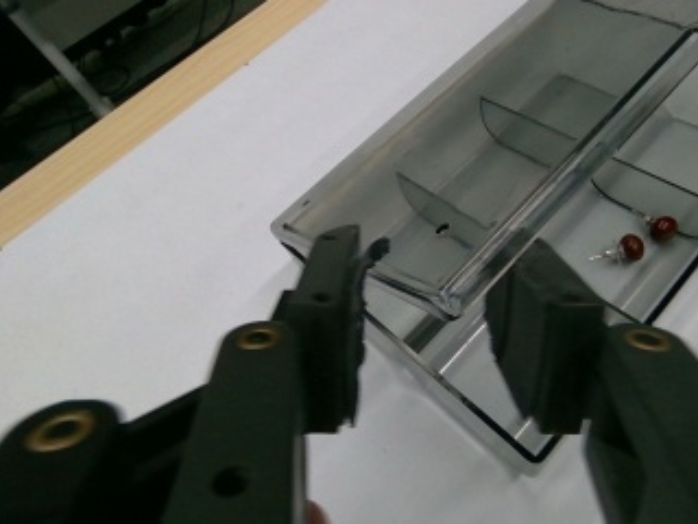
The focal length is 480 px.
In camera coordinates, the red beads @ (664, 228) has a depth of 18 centimetres.
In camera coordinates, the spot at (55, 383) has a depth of 24 centimetres.
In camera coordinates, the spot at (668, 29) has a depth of 19 centimetres.
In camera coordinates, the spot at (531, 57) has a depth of 23 centimetres.
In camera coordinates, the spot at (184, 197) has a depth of 29 centimetres.
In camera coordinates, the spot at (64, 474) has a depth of 5 centimetres.
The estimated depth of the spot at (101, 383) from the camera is 24 centimetres.
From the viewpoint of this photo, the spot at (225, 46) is 42 centimetres away.
